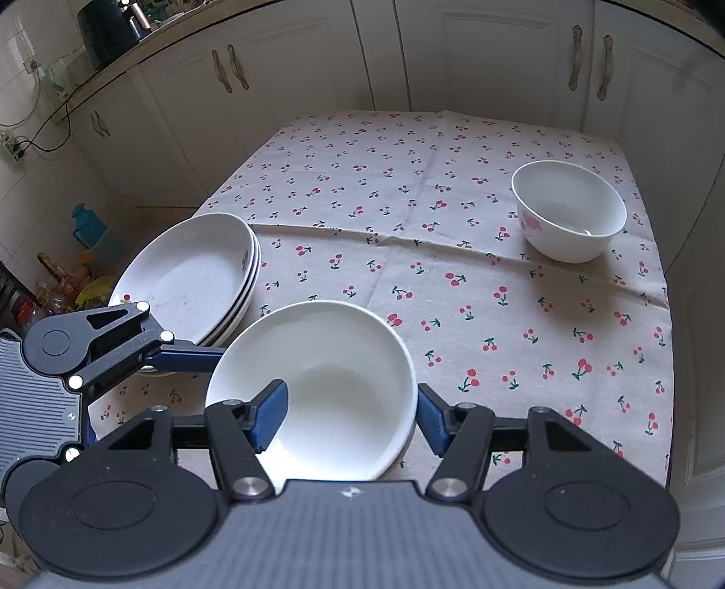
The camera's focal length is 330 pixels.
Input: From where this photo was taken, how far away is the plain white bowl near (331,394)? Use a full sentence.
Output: Seen from the camera, the plain white bowl near (331,394) lies at a depth of 17.2 centimeters.
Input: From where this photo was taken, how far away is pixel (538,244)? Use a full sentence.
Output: Seen from the camera, pixel (538,244) lies at a depth of 24.8 centimeters.
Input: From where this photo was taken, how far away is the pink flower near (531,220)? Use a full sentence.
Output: Seen from the camera, the pink flower near (531,220) lies at a depth of 23.5 centimeters.
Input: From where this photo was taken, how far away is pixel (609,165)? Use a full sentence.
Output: Seen from the camera, pixel (609,165) lies at a depth of 31.6 centimeters.
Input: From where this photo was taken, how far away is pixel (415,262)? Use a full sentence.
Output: Seen from the camera, pixel (415,262) lies at a depth of 29.0 centimeters.
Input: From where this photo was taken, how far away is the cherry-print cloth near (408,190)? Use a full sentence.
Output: Seen from the camera, the cherry-print cloth near (408,190) lies at a depth of 35.0 centimeters.
